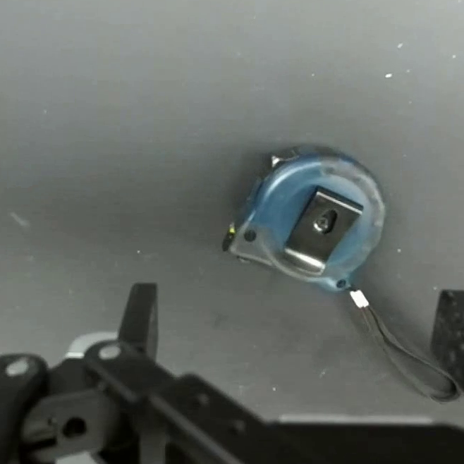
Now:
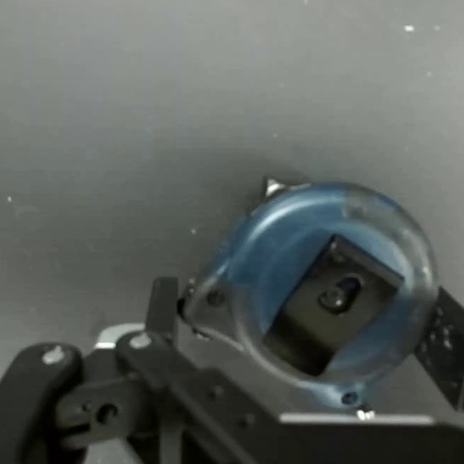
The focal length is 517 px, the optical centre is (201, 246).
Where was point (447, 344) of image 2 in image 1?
on the gripper
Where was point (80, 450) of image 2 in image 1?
on the gripper
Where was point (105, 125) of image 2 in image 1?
[194, 189]
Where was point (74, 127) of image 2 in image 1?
[173, 195]
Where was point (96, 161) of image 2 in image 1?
[192, 214]
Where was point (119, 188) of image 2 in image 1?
[212, 227]
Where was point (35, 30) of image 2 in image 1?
[132, 139]
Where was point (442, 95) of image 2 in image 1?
[423, 115]
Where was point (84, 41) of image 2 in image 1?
[167, 138]
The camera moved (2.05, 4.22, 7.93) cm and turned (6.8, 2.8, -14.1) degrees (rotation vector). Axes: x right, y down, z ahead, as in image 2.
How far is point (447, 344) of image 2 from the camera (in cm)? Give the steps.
Same point in image 1: it moves with the camera, so can't triangulate
Depth ≈ 14.1 cm
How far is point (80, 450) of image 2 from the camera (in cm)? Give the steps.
Same point in image 1: it moves with the camera, so can't triangulate
Depth ≈ 11.6 cm
